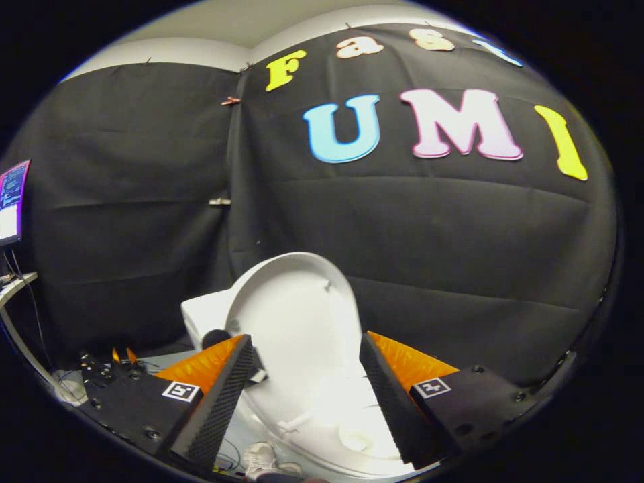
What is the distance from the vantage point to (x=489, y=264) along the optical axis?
480mm

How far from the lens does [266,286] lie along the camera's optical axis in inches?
12.82

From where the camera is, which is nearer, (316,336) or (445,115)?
(316,336)

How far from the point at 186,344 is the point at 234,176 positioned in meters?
1.14

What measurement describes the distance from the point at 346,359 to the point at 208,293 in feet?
2.81

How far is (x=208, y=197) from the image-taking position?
0.97m

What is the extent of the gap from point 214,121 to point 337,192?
0.84 m

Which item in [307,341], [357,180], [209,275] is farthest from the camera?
[209,275]

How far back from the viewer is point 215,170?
0.97 m

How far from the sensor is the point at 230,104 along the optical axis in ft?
3.15

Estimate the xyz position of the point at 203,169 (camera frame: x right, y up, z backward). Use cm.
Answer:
(-57.5, 41.7, -91.8)

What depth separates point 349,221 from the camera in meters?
0.75

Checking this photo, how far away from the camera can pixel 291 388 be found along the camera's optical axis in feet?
1.10

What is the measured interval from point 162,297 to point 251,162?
90.0cm

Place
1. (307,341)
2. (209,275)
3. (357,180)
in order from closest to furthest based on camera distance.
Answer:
(307,341) → (357,180) → (209,275)

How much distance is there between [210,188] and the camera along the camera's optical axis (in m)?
0.97

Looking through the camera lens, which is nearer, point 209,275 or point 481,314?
point 481,314

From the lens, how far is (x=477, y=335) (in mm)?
490

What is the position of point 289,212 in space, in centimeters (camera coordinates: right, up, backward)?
(-13.5, 13.8, -90.8)

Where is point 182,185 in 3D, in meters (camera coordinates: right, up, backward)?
(-0.638, 0.307, -0.838)

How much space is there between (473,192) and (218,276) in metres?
1.19

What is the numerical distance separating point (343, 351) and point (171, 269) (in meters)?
0.85

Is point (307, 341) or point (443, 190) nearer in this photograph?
point (307, 341)
